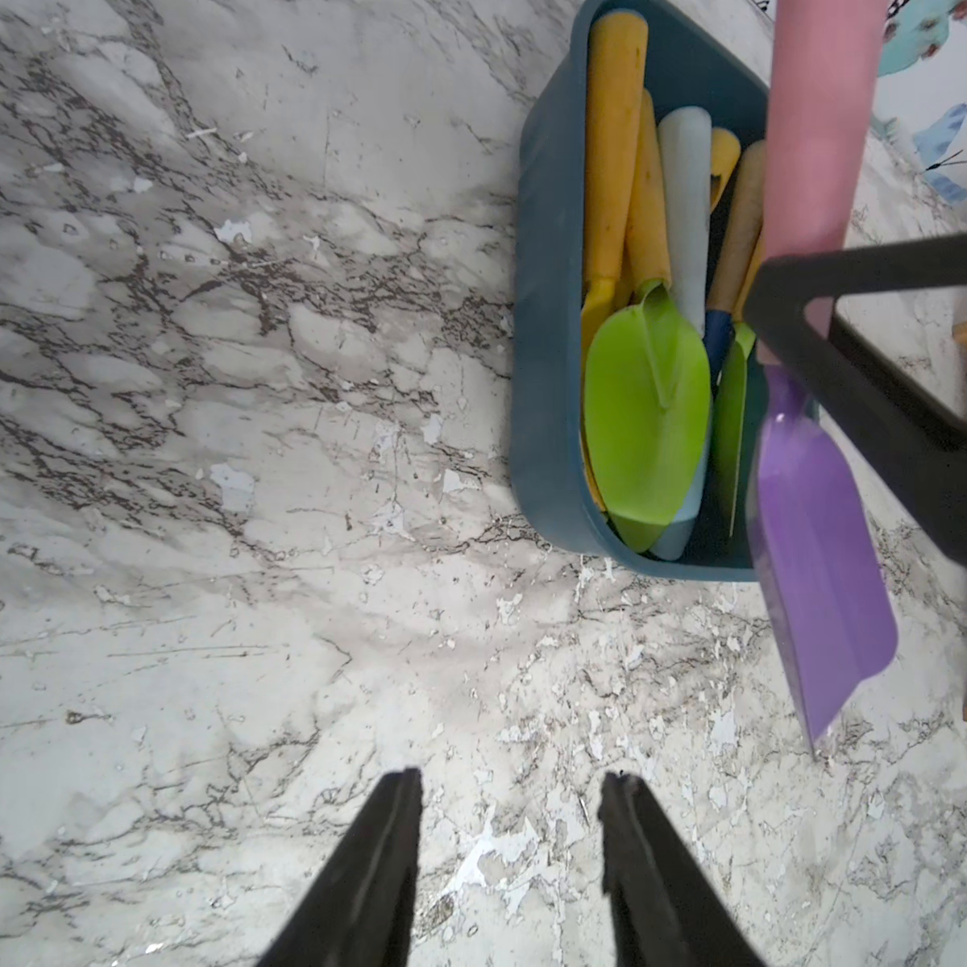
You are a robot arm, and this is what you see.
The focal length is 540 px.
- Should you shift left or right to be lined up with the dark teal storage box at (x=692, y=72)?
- Right
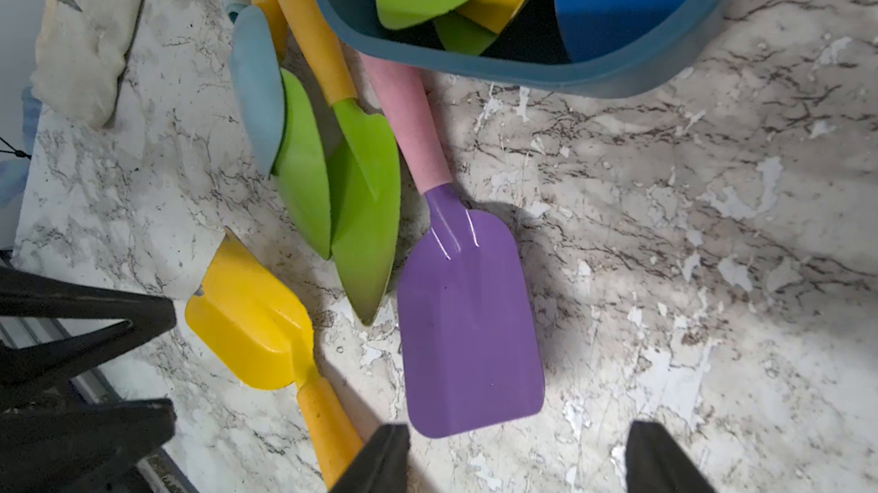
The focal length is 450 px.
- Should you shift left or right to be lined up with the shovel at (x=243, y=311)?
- Left
